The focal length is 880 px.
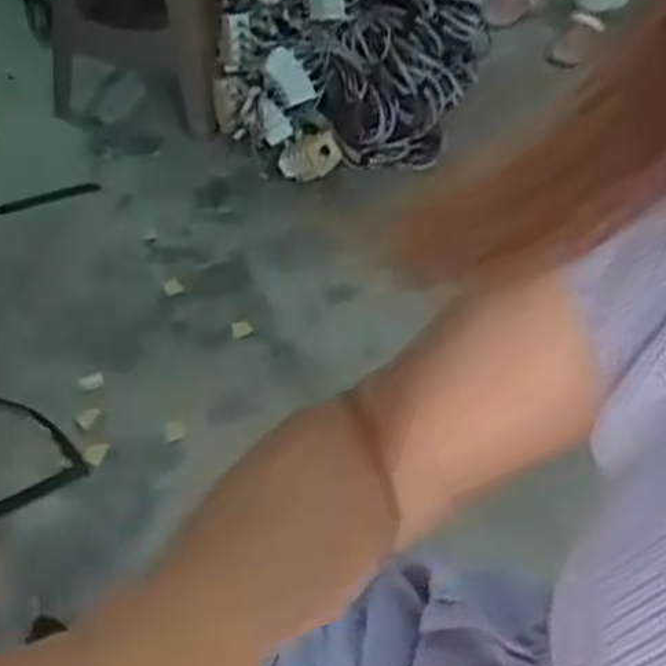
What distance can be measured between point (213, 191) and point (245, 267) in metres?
0.236

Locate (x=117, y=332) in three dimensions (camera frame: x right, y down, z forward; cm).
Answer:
(-36.7, -0.1, 148.5)

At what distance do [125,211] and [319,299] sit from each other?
18.41 inches

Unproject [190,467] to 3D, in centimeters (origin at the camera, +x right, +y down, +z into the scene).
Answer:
(-21.7, 20.4, 132.7)

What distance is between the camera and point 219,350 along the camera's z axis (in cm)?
148.0

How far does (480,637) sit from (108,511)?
0.898 m

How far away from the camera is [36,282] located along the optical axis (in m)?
1.655

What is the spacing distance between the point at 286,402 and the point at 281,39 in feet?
2.411

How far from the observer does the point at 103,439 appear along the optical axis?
1294 mm

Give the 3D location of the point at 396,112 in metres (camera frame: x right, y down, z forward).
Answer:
(0.127, -0.439, 1.752)

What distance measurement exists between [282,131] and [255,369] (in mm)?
541

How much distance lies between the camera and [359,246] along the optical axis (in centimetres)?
160.8

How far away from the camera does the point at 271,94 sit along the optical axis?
1712 mm

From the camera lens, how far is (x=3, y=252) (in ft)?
5.319

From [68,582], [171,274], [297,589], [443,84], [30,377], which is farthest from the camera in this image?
[443,84]

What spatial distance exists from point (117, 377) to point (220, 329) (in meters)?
0.194

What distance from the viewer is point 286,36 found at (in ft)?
5.597

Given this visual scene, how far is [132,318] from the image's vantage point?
4.909 ft

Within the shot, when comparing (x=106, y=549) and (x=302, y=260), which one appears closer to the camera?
(x=106, y=549)

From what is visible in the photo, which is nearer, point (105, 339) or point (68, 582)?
point (68, 582)

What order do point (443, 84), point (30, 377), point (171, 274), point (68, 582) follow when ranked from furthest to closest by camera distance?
point (443, 84) → point (171, 274) → point (30, 377) → point (68, 582)

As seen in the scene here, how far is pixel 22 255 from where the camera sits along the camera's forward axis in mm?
1647

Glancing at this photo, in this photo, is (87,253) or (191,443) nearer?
(191,443)
